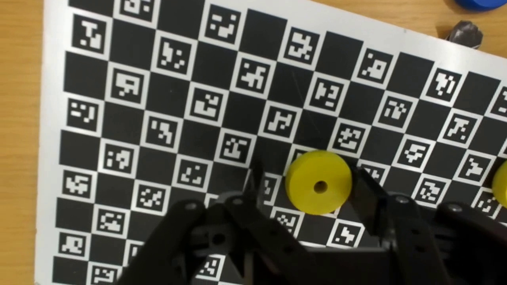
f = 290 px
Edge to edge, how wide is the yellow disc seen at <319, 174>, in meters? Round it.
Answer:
0.04 meters.
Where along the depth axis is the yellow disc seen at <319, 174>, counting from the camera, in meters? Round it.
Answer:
0.16 meters.
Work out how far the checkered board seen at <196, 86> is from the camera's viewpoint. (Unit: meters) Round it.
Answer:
0.15 meters.
